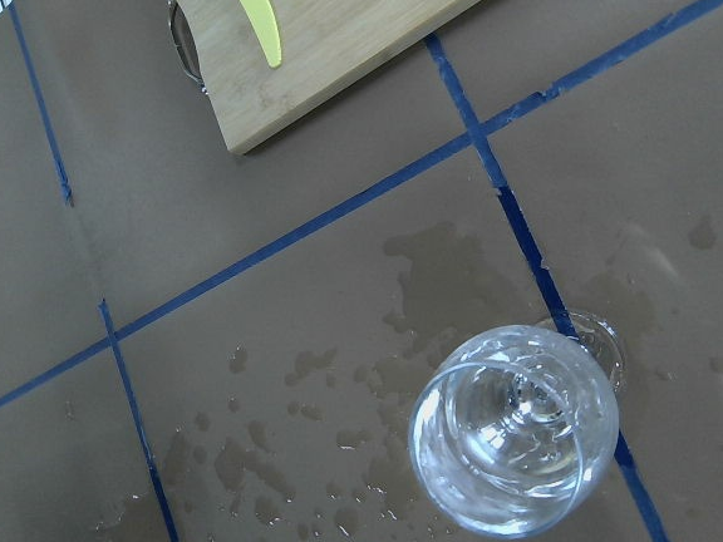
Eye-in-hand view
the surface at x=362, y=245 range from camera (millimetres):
447
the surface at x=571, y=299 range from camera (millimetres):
377
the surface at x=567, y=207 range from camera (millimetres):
378
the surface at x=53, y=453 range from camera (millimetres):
615
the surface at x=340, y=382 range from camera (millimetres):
456
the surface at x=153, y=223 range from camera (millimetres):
547
